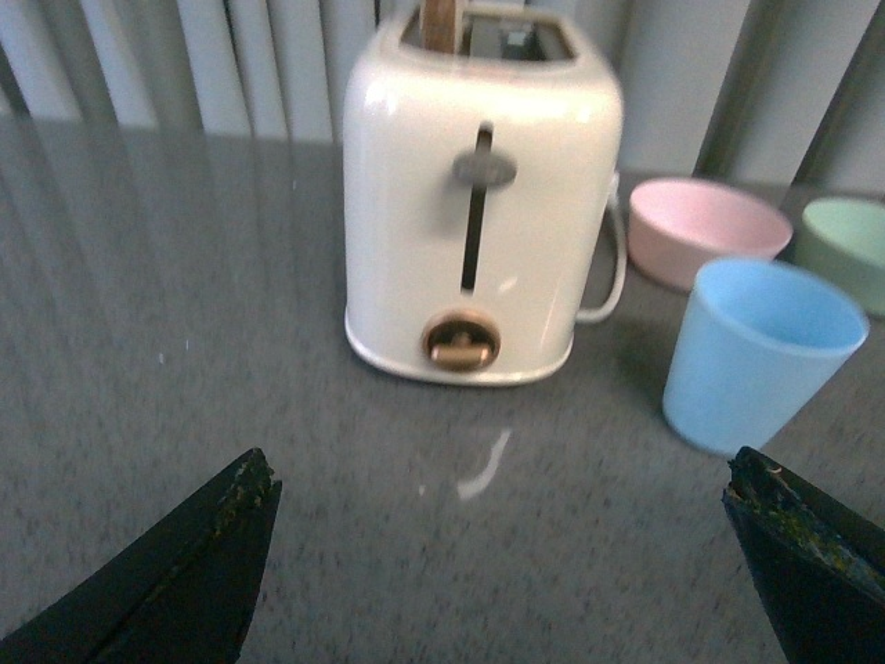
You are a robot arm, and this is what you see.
> How far are the gripper fingertips from the pink bowl seen at (689, 222)?
The gap is 0.435 m.
> How far are the gripper fingertips from the toaster seen at (480, 151)?
The gap is 0.147 m.
> How far are the gripper fingertips from the green bowl seen at (849, 255)?
The gap is 0.402 m.
